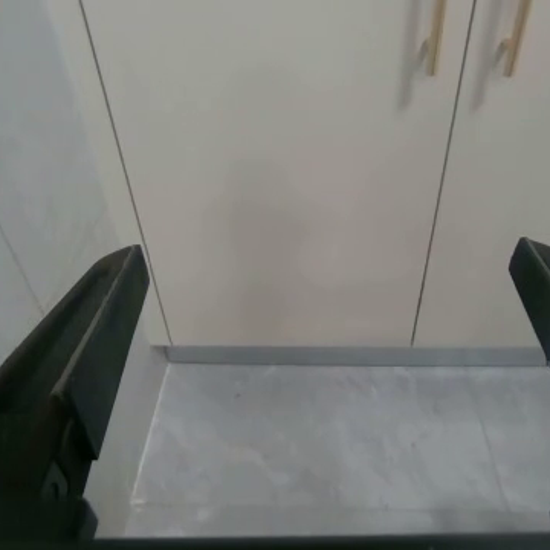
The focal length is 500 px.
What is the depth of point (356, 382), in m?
0.878
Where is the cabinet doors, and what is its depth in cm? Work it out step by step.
Pixel: (283, 168)
Opposite edges: (129, 173), (440, 173)
Size in the image = 440 - 129 = 311 px
True size: about 38.0 cm
Depth = focal length * true size / size in the image = 500 * 38.0 / 311 = 61.1 cm
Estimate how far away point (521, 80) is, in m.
0.531
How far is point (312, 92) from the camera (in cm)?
54.1
